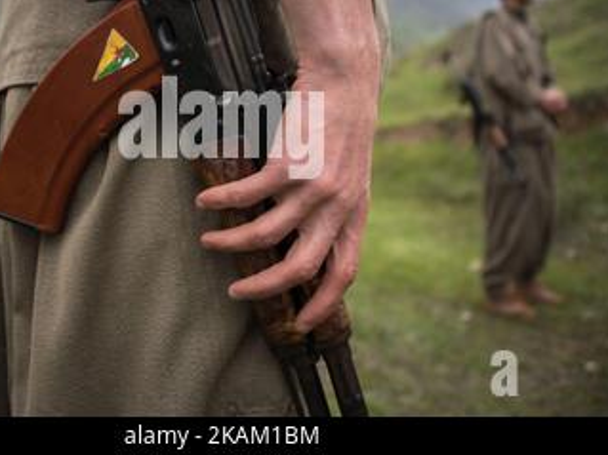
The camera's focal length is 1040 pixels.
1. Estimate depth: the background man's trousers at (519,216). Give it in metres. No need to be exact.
4.87 metres
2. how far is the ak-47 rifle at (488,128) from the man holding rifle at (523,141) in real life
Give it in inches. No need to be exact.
7 inches
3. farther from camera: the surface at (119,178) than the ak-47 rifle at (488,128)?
Nope
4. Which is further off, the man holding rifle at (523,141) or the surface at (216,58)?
The man holding rifle at (523,141)
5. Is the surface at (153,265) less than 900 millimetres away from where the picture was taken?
Nope
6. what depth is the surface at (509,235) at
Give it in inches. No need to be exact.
192 inches
